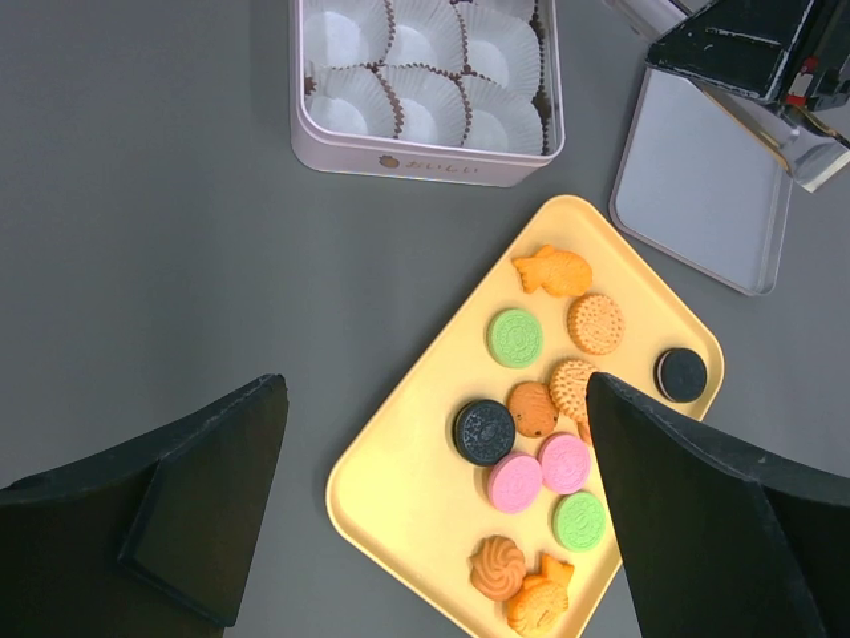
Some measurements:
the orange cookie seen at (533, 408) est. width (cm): 3
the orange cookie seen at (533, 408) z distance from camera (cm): 39
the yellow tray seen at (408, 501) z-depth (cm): 35
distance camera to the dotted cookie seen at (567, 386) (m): 0.39
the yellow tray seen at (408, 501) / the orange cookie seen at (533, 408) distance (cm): 11
